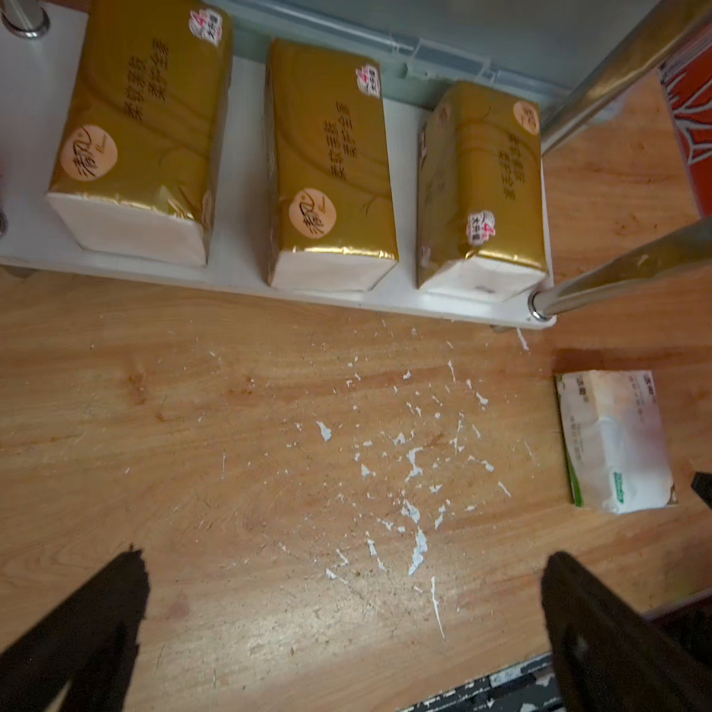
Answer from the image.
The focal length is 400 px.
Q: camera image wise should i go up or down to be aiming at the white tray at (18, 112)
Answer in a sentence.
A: To line up on the white tray, the camera view shows the gripper should go up.
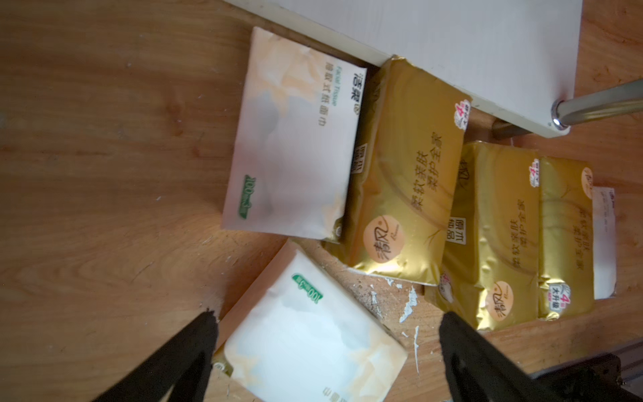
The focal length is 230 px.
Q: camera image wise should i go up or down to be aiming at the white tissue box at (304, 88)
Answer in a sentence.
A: To line up on the white tissue box at (304, 88), the camera view shows the gripper should go up.
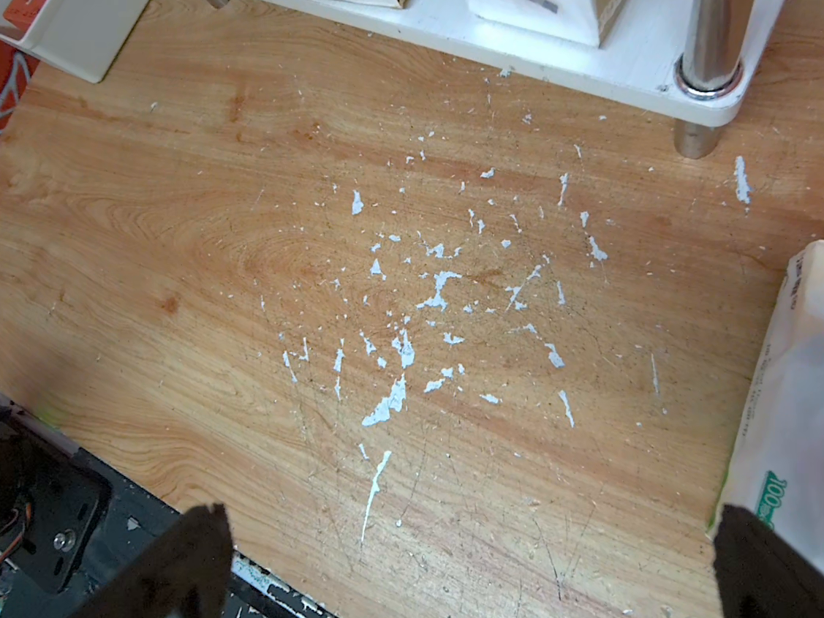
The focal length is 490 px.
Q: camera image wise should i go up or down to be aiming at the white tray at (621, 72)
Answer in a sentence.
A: To line up on the white tray at (621, 72), the camera view shows the gripper should go up.
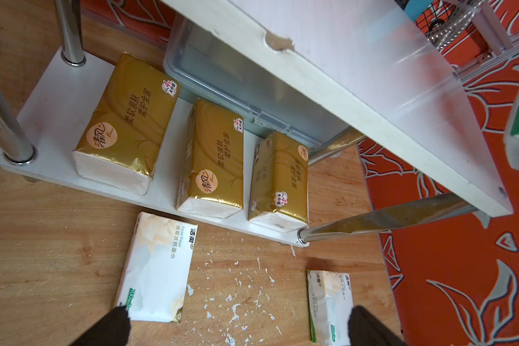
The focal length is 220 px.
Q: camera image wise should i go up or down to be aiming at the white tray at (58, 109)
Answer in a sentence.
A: To line up on the white tray at (58, 109), the camera view shows the gripper should go up.
